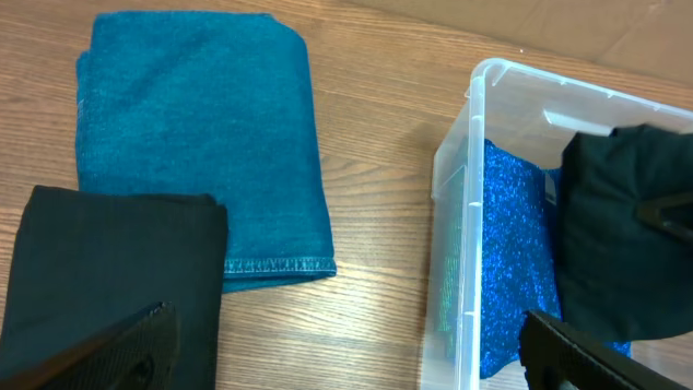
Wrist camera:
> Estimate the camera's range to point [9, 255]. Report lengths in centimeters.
31.9 cm
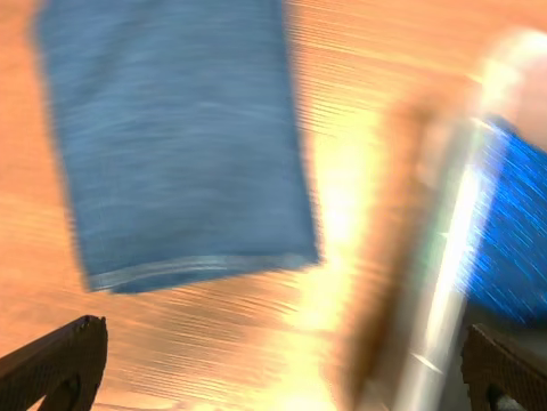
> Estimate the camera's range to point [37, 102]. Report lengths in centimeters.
37.6 cm
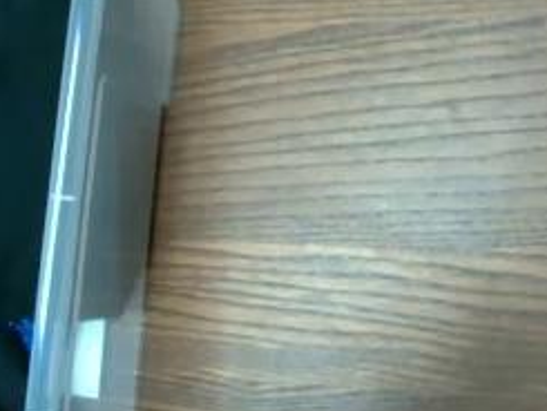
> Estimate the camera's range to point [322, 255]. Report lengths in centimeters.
38.9 cm
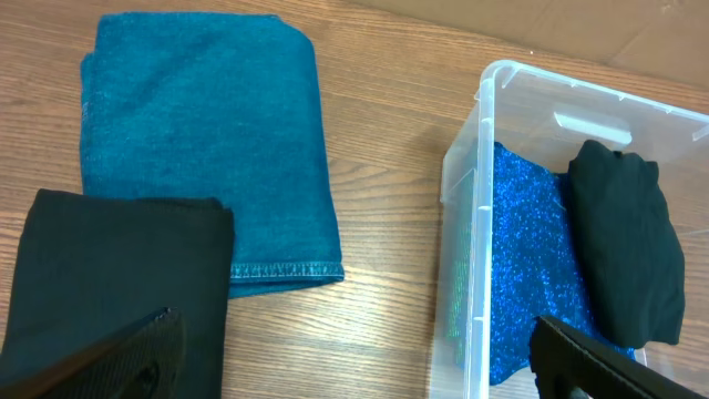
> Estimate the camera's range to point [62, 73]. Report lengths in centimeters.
39.5 cm
